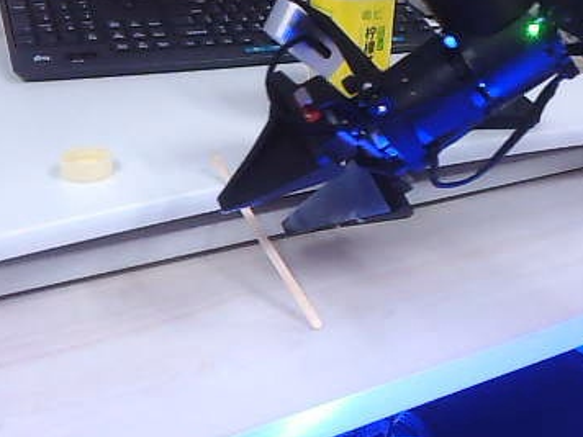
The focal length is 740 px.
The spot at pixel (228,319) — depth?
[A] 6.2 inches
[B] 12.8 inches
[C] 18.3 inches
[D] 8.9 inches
C

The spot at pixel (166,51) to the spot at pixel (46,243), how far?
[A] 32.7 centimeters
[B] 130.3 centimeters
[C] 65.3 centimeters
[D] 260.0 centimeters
A

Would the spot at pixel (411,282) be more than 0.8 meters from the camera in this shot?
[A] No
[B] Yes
A

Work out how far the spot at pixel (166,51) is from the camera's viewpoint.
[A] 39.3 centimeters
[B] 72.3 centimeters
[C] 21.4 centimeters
B

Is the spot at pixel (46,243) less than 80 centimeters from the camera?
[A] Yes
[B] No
A

